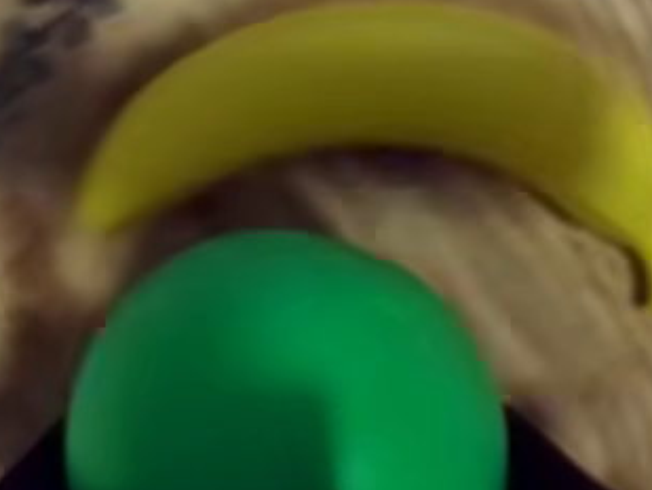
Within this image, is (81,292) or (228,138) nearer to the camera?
(228,138)

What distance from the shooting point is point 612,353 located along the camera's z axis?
0.217 metres

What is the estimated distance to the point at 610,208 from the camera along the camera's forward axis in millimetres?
195

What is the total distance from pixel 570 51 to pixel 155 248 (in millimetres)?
120

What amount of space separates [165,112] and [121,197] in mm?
25

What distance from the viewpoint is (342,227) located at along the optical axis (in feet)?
0.716

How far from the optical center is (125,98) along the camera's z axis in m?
0.211

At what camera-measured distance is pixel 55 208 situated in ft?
0.711

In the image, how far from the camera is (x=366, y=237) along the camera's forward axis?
0.716 ft

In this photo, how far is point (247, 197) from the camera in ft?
0.714

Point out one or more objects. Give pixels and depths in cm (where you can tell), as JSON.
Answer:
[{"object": "pear", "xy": [285, 438]}, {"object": "banana", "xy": [410, 96], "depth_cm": 18.9}]

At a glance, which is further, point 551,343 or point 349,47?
point 551,343

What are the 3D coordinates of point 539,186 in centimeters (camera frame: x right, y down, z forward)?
(5.3, -1.4, 19.9)

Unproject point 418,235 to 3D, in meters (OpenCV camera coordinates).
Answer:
(0.025, -0.003, 0.217)

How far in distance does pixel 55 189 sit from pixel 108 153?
28mm

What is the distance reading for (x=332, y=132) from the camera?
0.642 ft

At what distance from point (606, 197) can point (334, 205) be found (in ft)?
0.234
